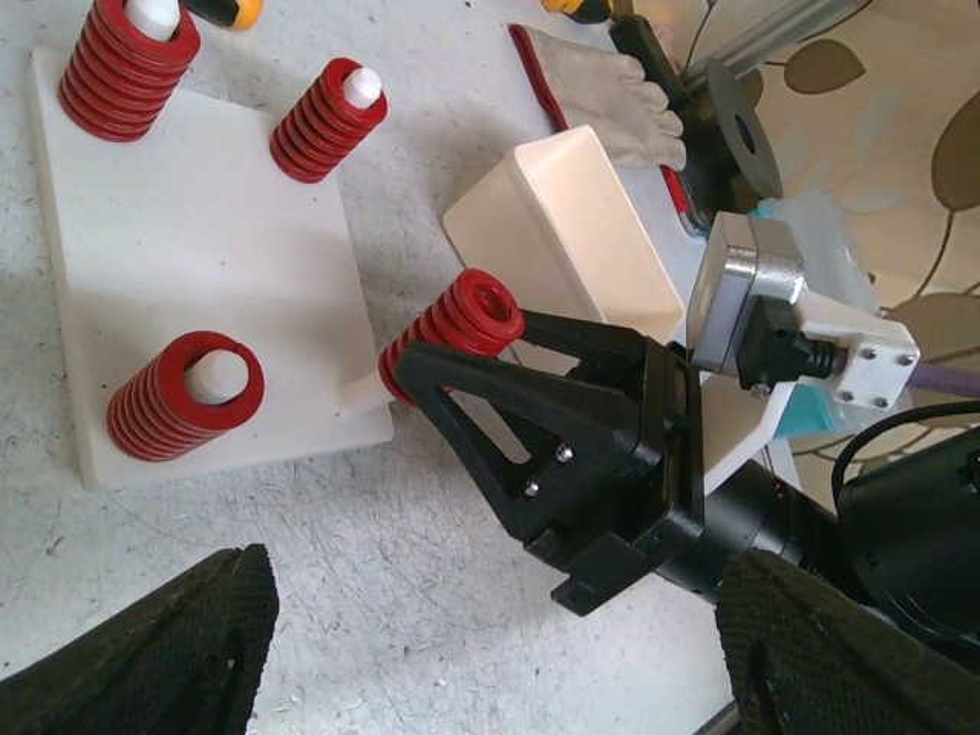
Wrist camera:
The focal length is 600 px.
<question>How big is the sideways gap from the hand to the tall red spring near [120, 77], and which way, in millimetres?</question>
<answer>It's 121mm left.</answer>
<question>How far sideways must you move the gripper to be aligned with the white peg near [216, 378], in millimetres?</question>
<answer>80mm left.</answer>
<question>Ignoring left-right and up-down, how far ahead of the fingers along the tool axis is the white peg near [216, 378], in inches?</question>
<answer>Looks like 3.0in.</answer>
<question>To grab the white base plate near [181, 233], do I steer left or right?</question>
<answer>Easy: left.</answer>
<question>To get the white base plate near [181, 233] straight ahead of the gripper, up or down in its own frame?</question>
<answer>It's up in the gripper's frame.</answer>
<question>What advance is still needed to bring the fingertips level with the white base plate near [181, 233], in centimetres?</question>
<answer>15.6cm from the fingertips.</answer>
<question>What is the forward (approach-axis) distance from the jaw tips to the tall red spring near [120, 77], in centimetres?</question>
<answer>Roughly 13.5cm.</answer>
